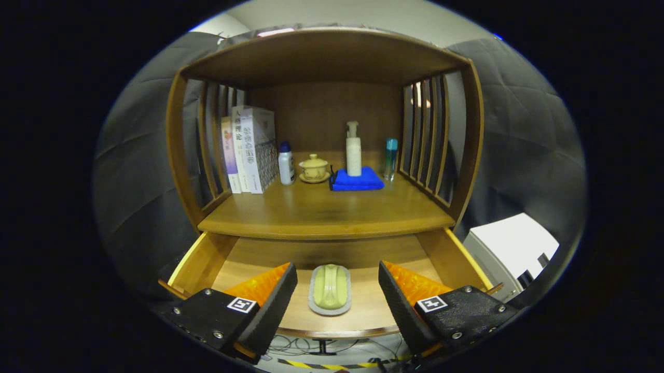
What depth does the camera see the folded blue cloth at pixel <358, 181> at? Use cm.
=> 44.0 cm
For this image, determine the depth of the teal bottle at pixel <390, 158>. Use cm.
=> 47.6 cm
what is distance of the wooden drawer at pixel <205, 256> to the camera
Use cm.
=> 24.6 cm
